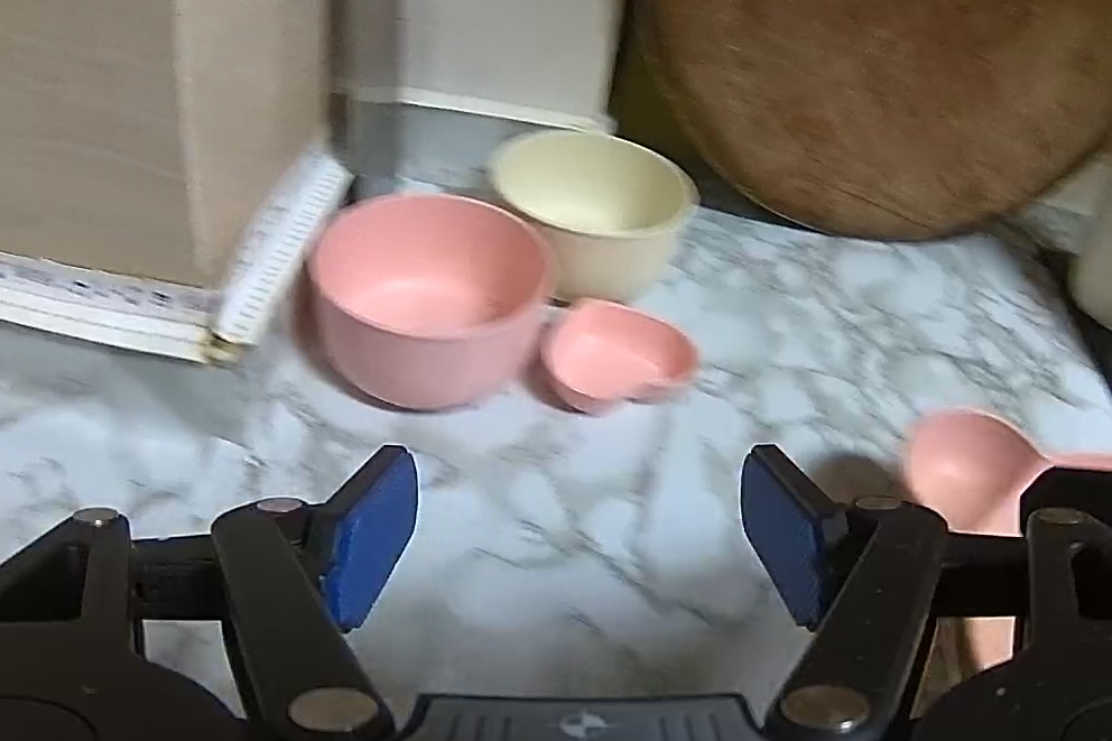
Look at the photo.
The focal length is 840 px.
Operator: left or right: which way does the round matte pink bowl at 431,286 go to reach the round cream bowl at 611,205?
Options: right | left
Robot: right
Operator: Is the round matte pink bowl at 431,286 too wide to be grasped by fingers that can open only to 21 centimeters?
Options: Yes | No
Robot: No
